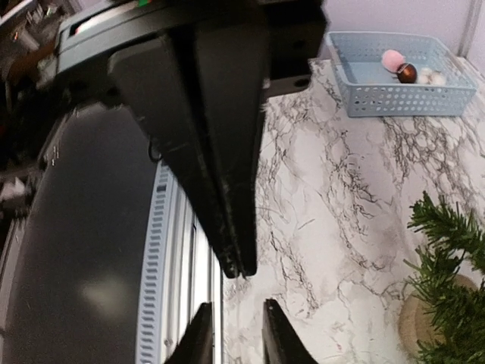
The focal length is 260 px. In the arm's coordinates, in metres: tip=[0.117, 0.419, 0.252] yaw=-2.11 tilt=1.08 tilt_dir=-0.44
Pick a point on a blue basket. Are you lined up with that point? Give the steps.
Blue basket: at (371, 91)
Where the gripper would land if lowered vertically: (274, 331)
Gap right in the picture ≈ 0.205 m
Gap up in the picture ≈ 0.333 m
Picture right, in the arm's axes = (cos(yaw), sin(yaw)) = (cos(-2.11), sin(-2.11)) = (-0.513, -0.858)
Picture up, in the arm's axes = (-sin(yaw), cos(yaw)) = (0.858, -0.513)
Move = gap right * picture right + gap up * picture up = 0.205 * (-0.513, -0.858) + 0.333 * (0.858, -0.513) = (0.181, -0.347) m
Goal = tip + move = (0.117, 0.419) + (0.181, -0.347) = (0.298, 0.072) m
Distance to move = sqrt(0.181^2 + (-0.347)^2) = 0.391 m
Lined up (within 0.02 m)? 0.391 >= 0.02, so no
